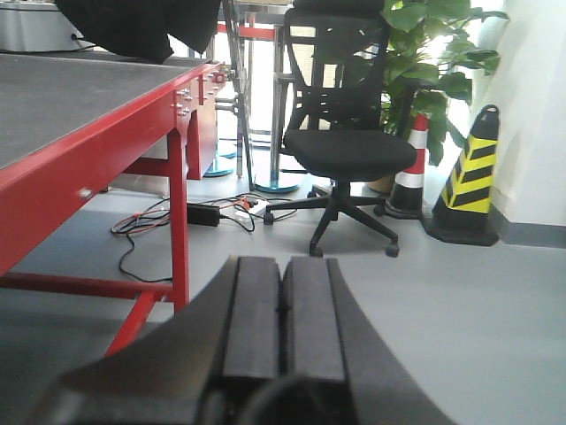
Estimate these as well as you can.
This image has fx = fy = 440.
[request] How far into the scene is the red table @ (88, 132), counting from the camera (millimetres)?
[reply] Roughly 668 millimetres.
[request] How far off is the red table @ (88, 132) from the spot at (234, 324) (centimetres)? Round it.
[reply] Straight line: 65 centimetres.
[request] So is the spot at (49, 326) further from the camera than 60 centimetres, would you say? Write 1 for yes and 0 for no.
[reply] 1
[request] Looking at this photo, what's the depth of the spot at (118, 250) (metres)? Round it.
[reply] 1.82 metres or so.
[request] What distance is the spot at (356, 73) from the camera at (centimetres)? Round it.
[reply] 218 centimetres.
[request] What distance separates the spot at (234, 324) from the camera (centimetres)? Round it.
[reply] That's 9 centimetres.
